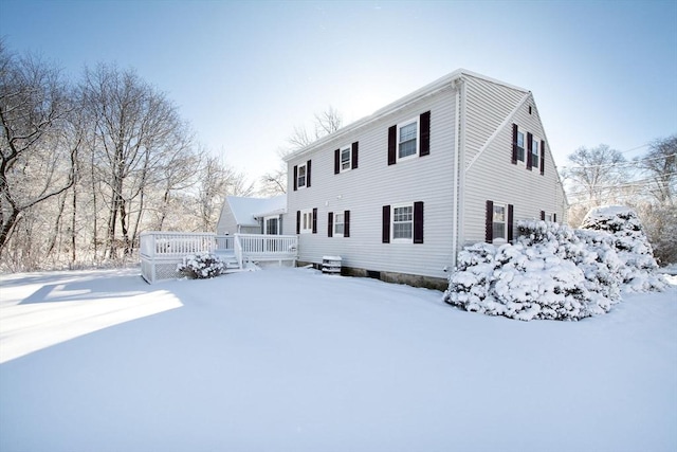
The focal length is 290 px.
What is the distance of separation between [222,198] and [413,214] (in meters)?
22.2

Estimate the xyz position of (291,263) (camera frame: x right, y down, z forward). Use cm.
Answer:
(-225, 177, 1387)

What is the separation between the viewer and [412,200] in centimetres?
907

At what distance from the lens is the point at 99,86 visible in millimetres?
16594

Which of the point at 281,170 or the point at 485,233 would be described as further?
the point at 281,170

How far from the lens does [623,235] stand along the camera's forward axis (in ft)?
33.7

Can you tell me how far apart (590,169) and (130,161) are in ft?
120

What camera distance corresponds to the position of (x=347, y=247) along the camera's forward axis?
452 inches

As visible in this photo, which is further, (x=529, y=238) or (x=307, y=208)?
(x=307, y=208)

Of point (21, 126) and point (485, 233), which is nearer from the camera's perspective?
point (485, 233)

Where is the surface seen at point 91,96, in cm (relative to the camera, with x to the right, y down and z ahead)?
(-1384, -723, 1623)

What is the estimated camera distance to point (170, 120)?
61.6 feet

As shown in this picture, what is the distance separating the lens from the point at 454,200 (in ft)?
26.0

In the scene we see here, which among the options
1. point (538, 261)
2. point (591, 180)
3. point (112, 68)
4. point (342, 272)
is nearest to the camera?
point (538, 261)

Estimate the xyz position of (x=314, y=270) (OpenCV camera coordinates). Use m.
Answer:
(-1.02, 1.90, 12.41)

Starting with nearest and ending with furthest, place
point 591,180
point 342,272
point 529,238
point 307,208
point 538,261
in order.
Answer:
1. point 538,261
2. point 529,238
3. point 342,272
4. point 307,208
5. point 591,180

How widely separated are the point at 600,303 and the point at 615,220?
6762 millimetres

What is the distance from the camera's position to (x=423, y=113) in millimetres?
8852

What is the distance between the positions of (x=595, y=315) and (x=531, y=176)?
20.9 ft

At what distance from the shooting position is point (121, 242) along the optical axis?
1728 cm

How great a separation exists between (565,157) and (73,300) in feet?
122

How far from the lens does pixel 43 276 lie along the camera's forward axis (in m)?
11.1

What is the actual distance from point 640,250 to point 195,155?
2456 centimetres
